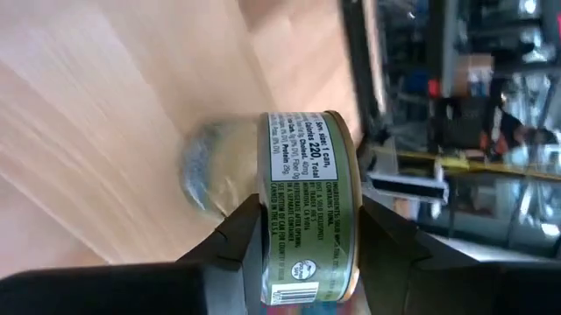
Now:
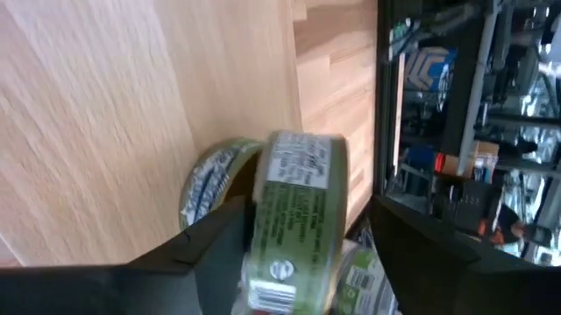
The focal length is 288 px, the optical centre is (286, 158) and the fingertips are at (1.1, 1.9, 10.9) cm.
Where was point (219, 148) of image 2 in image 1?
[198, 128]
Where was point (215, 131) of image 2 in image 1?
[191, 115]
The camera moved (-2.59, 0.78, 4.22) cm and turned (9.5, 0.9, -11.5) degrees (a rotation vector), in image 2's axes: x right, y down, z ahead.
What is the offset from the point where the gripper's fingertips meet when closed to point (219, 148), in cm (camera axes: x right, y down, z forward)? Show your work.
Match in image 1: (198, 128)
Lens distortion: small
Without the rotation = (198, 128) rotated by (-9.5, -0.9, 11.5) degrees = (197, 158)
Shift in x = 197 - 219 = -22 px
Pixels from centre = 197 - 286 = -89 px
Depth = (focal length × move right - pixels from centre × move ahead) / shift = (288 × (-2.59) - (-89) × 4.22) / (-22) = (-745.92 - (-375.58)) / (-22) = -370.34 / (-22) = 16.8 cm
Right of the camera = (x - centre x) × depth / focal length = (219 - 286) × 16.8 / 288 = -3.9 cm
Down from the camera = (y - centre y) × depth / focal length = (148 - 158) × 16.8 / 288 = -0.6 cm
From the fingertips = (right, down, depth) - fingertips = (-3.9, -0.6, 16.8) - (1.1, 1.9, 10.9) = (-5.0, -2.5, 5.9) cm
Between the fingers? no
